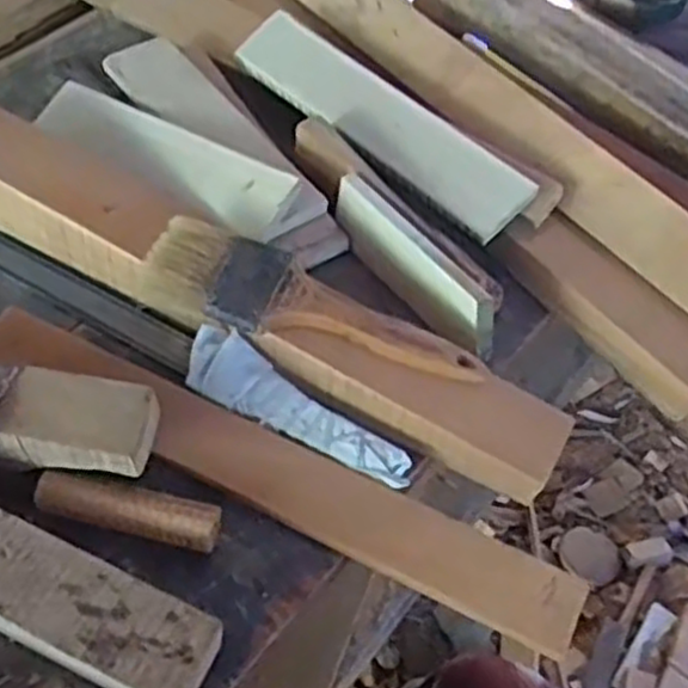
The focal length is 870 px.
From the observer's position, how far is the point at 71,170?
0.513m

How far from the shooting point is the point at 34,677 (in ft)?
1.236

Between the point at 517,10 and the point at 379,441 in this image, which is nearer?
the point at 379,441

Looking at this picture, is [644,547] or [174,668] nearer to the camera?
[174,668]

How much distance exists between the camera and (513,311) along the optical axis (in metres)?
0.532

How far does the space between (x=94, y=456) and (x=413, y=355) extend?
0.560 feet

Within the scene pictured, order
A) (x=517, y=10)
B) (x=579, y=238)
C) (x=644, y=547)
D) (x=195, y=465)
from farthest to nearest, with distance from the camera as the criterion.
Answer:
1. (x=644, y=547)
2. (x=517, y=10)
3. (x=579, y=238)
4. (x=195, y=465)

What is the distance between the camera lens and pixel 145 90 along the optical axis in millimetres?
586

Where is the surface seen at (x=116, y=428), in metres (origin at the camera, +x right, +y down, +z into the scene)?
(-0.107, 0.039, 0.404)

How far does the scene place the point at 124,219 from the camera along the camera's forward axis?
1.628ft

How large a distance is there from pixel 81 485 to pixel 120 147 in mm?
223

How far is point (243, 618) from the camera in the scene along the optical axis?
403 mm

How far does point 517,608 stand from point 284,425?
0.481ft

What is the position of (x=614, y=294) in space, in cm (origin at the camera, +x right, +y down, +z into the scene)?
(15.7, -2.9, 51.8)

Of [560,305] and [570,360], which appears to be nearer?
[560,305]

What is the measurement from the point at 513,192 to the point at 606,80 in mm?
126

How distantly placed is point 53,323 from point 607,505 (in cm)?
98.3

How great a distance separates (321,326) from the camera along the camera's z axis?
18.36 inches

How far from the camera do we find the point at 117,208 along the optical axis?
0.500m

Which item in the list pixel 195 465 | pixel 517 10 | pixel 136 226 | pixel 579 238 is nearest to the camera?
pixel 195 465

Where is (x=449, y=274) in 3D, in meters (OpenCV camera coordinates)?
(0.058, -0.038, 0.485)

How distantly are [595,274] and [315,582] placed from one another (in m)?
0.250

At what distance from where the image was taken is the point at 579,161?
0.552 metres
